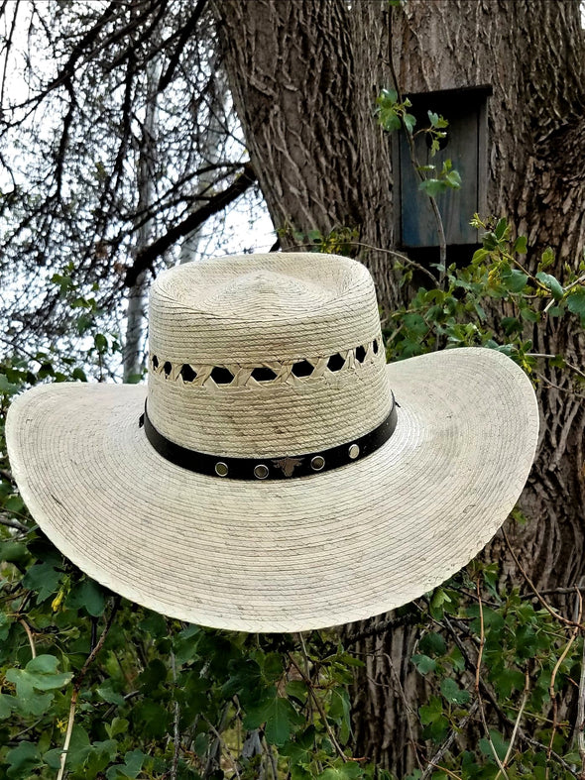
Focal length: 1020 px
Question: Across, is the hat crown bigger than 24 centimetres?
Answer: No.

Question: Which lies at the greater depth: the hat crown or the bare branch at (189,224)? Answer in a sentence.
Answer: It's the bare branch.

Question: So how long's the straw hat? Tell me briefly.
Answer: Roughly 42.0 centimetres at its longest.

